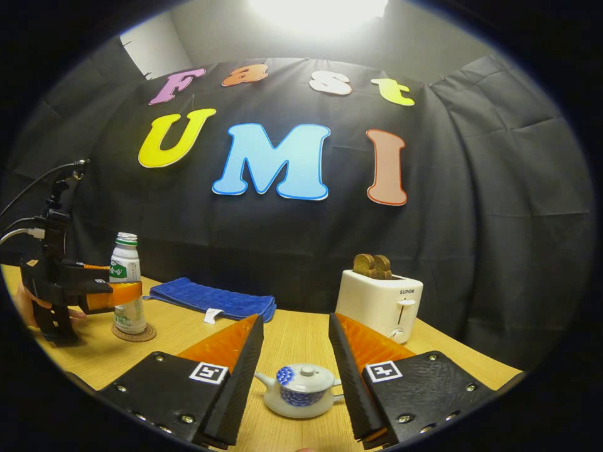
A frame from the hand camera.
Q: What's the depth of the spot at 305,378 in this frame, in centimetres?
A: 14.6 centimetres
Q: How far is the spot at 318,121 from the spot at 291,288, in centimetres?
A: 66.7 centimetres
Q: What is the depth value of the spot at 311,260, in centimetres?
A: 57.7 centimetres
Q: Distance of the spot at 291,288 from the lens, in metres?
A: 0.573 metres
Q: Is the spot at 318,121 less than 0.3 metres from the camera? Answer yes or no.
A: no
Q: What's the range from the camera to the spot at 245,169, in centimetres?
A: 60.0 centimetres
